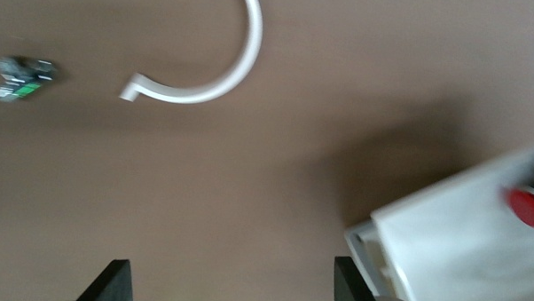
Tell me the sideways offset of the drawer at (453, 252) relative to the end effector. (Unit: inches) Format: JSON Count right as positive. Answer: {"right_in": 9.6}
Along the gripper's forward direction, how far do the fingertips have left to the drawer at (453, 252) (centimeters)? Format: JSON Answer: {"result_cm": 23.4}
